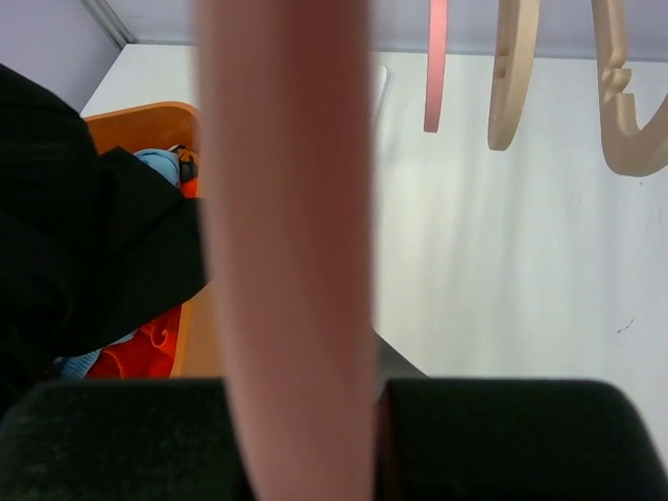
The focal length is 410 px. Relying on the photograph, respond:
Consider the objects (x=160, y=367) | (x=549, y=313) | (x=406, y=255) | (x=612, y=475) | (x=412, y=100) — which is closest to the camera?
(x=612, y=475)

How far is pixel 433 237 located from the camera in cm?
52.5

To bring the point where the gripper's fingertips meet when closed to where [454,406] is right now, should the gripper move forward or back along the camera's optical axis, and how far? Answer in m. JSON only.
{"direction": "back", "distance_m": 0.118}

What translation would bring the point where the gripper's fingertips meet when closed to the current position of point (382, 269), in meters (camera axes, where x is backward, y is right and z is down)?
(-0.370, 0.058, -0.001)

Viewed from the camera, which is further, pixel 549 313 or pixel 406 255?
pixel 406 255

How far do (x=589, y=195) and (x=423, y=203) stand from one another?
205 mm

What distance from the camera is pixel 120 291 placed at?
1.139 ft

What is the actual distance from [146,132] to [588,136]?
580mm

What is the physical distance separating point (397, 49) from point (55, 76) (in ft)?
2.094

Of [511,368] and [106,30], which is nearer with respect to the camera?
[511,368]

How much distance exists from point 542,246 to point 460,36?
370 millimetres

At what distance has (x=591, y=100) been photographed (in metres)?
0.568

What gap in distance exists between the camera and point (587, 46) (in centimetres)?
59.6

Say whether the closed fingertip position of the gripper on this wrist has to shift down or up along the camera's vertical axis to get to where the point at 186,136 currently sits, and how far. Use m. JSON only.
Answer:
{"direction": "up", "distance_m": 0.171}

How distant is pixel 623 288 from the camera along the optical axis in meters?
0.455

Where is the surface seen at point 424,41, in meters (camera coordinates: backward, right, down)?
(-0.664, 0.141, -0.350)

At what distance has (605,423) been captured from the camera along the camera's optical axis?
0.030 m

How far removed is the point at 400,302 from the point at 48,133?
1.250 ft

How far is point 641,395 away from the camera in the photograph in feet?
1.342

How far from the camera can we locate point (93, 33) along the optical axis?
0.814m

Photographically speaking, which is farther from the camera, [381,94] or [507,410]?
[381,94]

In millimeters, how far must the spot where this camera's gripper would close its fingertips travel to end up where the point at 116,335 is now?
273

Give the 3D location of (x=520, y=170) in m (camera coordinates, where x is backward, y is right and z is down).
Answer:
(-0.543, 0.243, -0.113)

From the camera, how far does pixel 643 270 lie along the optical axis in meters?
0.458

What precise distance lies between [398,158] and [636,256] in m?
0.318

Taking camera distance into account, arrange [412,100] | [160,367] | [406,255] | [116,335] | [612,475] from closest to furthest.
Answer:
[612,475] < [116,335] < [160,367] < [406,255] < [412,100]

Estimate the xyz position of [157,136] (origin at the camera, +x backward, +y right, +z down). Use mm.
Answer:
(-521, -232, -152)
